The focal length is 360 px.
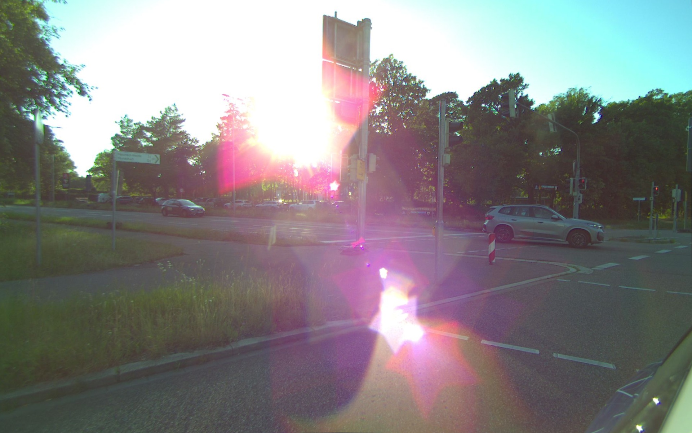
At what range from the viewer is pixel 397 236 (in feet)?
54.0

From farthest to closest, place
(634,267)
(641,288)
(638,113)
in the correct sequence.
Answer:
(638,113) > (634,267) > (641,288)

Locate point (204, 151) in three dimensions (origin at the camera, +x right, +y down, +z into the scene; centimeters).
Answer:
(-2773, -1179, 7234)

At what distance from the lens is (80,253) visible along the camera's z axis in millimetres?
7661

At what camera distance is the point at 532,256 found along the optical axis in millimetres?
10929

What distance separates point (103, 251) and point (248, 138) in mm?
60368

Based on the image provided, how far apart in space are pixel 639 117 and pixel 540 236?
4773 cm

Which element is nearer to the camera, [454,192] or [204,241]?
[204,241]

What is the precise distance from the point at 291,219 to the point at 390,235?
11.5 metres

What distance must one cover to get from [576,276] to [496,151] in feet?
110

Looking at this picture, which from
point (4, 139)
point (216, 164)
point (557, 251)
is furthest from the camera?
point (216, 164)

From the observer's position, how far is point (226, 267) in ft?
25.7

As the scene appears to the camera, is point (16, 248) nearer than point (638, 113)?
Yes

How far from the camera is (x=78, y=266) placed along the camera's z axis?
23.1 ft

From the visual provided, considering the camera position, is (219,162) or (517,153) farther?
(219,162)

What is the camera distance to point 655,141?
142 feet

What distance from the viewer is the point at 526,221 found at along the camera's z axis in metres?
14.8

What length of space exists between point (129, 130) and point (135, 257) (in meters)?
53.8

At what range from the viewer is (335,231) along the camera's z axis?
751 inches

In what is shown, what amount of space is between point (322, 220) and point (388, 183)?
52.5ft

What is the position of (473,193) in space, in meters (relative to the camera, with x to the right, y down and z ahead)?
(13.98, -1.92, 37.80)

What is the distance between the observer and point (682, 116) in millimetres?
46498

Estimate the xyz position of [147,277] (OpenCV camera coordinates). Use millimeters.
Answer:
(-3559, 1152, 6565)
